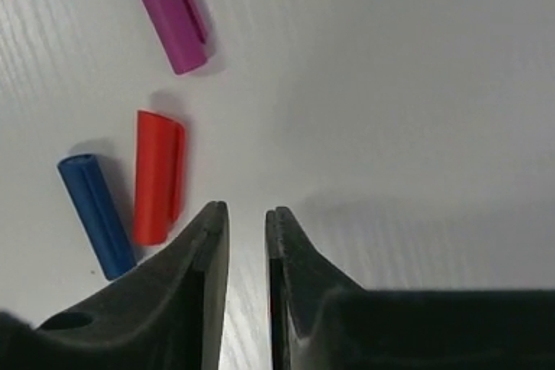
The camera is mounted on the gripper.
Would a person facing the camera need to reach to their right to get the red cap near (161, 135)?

Yes

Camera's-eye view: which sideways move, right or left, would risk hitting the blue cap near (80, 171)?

Left

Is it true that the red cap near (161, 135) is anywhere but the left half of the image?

No

